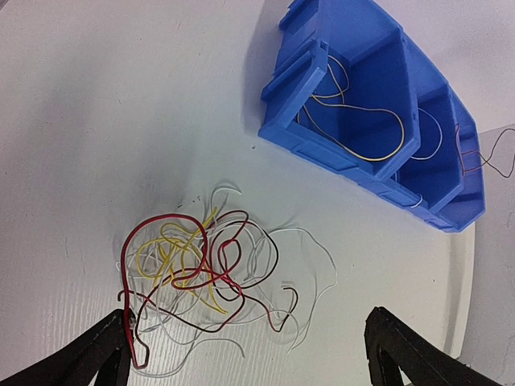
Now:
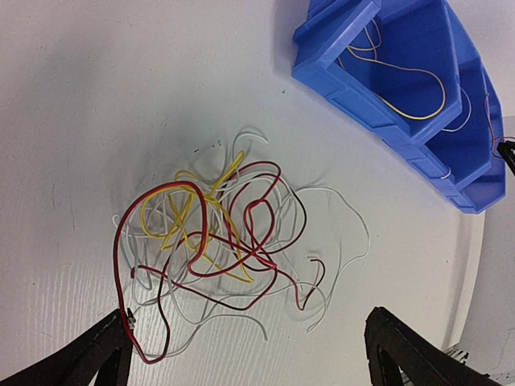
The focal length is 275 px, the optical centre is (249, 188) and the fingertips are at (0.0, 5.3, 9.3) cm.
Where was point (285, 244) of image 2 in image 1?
[260, 278]
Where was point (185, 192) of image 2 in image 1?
[171, 241]
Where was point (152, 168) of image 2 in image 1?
[144, 222]
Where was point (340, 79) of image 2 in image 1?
[299, 135]
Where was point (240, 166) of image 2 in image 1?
[217, 216]
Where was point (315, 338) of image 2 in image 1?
[298, 358]
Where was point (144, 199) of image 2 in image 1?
[139, 247]
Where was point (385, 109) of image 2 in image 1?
[346, 155]
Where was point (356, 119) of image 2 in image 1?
[321, 165]
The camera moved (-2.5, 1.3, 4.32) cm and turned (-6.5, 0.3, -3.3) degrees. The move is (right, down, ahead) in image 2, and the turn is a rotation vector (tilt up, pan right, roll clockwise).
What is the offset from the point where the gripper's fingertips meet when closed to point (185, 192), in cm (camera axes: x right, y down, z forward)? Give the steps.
In image 1: (171, 241)
Lens distortion: too large to triangulate
Estimated depth: about 19.8 cm
Right of the camera = (x - centre x) * depth / focal length = (185 - 249) * 19.8 / 275 = -4.6 cm
Down from the camera = (y - centre y) * depth / focal length = (192 - 188) * 19.8 / 275 = 0.3 cm
From the fingertips = (right, down, depth) - fingertips = (-4.6, 0.3, 19.8) - (0.0, 5.3, 9.3) = (-4.6, -5.0, 10.5) cm
Would closing now pinch that exact spot? no
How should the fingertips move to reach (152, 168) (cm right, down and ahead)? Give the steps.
In image 1: (144, 222)
Lens distortion: too large to triangulate
Estimated depth: about 18.7 cm
Right of the camera: about -6.9 cm
Down from the camera: about -1.5 cm
From the fingertips = (right, down, depth) - fingertips = (-6.9, -1.5, 18.7) - (0.0, 5.3, 9.3) = (-6.9, -6.8, 9.4) cm
Would closing now pinch that exact spot? no
